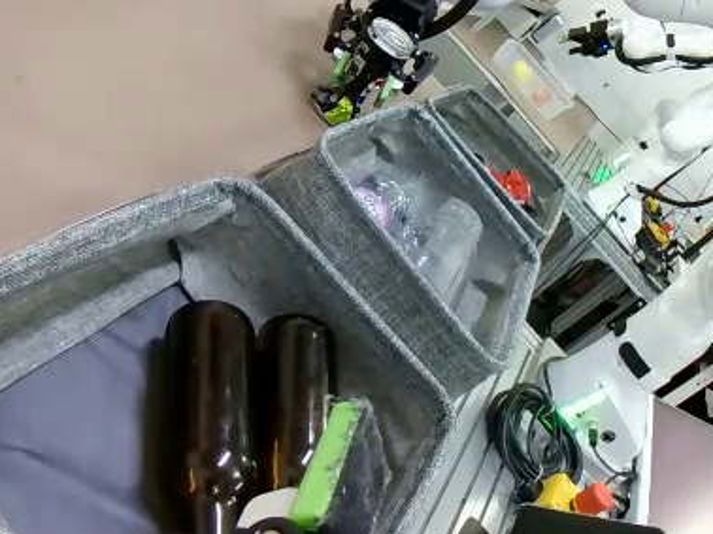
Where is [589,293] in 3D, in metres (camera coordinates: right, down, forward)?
(0.820, 0.100, 2.322)

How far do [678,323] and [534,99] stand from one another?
1186 millimetres

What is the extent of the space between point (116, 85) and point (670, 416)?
1084 millimetres

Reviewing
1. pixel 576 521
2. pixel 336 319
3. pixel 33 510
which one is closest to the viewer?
pixel 33 510

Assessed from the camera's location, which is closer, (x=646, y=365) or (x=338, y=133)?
(x=338, y=133)

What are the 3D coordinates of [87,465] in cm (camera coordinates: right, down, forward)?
(-14.1, 10.3, 32.8)

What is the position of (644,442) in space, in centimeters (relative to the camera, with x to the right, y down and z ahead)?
(43.8, 27.9, 97.3)

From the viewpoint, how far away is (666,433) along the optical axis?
1.110 m

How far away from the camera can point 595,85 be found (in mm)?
2649

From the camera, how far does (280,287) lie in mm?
454

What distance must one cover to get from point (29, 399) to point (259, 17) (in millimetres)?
624

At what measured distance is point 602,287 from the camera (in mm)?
2298

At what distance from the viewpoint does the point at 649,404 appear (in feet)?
3.127

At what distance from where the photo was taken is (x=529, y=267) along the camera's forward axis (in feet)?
2.236

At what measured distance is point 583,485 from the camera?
0.889 m

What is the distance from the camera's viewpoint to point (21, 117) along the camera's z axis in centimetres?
44.4

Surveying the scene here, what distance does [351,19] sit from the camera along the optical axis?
0.770m

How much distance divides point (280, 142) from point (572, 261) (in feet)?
4.781

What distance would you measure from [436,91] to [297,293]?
0.754m

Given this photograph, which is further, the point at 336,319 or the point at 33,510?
the point at 336,319

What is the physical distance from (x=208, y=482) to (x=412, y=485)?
11.8 cm

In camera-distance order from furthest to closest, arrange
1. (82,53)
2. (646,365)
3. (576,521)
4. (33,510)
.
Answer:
(646,365) > (576,521) > (82,53) > (33,510)

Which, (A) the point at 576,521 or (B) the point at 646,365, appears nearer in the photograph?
(A) the point at 576,521
